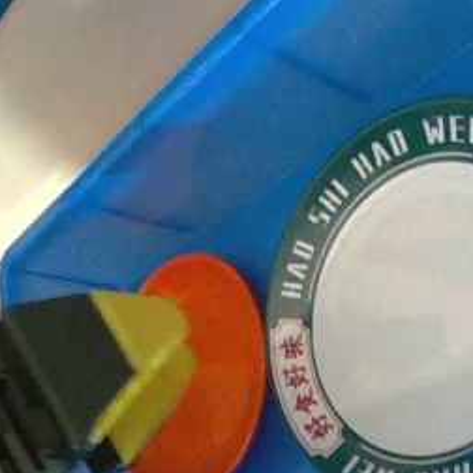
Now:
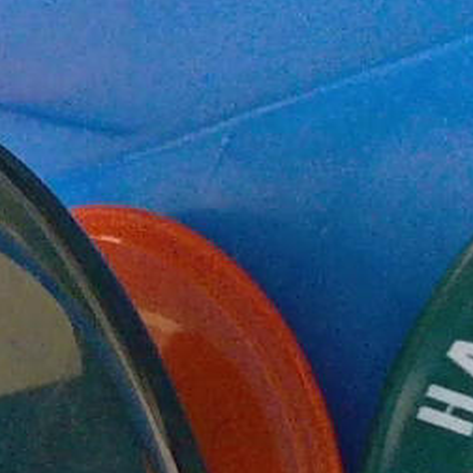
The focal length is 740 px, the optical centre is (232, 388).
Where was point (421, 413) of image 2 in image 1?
[282, 293]
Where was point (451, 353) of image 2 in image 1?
[288, 269]
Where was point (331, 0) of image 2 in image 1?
[233, 165]
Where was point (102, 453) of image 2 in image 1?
hidden
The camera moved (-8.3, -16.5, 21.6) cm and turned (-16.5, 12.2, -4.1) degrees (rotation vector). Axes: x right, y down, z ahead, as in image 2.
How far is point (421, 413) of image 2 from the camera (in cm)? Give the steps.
Same point in image 1: (282, 293)
Lens distortion: small
Corrected for the turn = (282, 293) rotated by (16.5, -12.2, 4.1) degrees = (136, 57)
Parallax in y = 57 − 413 = -356 px
Pixels from centre = 57 − 388 = -331 px
Depth = (focal length × move down − pixels from centre × move ahead) / parallax = (740 × (-16.5) − (-331) × 21.6) / (-356) = (-12210 − (-7149.6)) / (-356) = -5060.4 / (-356) = 14.2 cm
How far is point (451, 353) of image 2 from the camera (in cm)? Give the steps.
Same point in image 1: (288, 269)
Lens distortion: small
Corrected for the turn = (288, 269) rotated by (16.5, -12.2, 4.1) degrees = (144, 30)
Parallax in y = 30 − 353 = -323 px
Pixels from centre = 30 − 388 = -358 px
Depth = (focal length × move down − pixels from centre × move ahead) / parallax = (740 × (-16.5) − (-358) × 21.6) / (-323) = (-12210 − (-7732.8)) / (-323) = -4477.2 / (-323) = 13.9 cm
